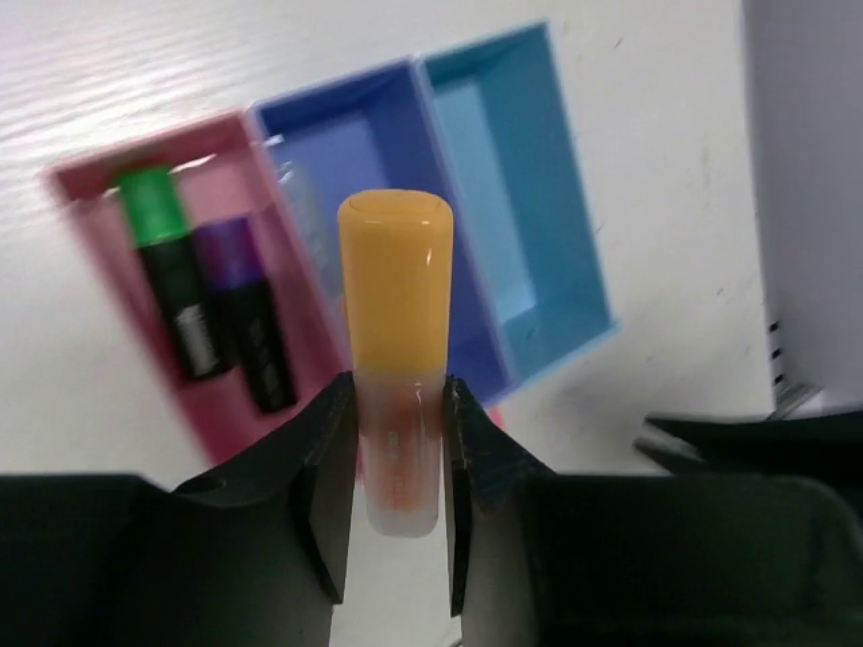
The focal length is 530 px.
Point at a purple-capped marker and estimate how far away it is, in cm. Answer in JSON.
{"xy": [246, 318], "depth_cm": 26.6}
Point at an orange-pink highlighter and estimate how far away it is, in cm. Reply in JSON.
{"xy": [394, 295], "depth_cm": 11.7}
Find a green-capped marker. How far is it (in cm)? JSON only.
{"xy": [169, 268], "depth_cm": 24.7}
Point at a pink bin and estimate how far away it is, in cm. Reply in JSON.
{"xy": [93, 189], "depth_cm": 22.9}
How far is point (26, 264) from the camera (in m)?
0.237
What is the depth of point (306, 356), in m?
0.297
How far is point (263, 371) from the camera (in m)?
0.277
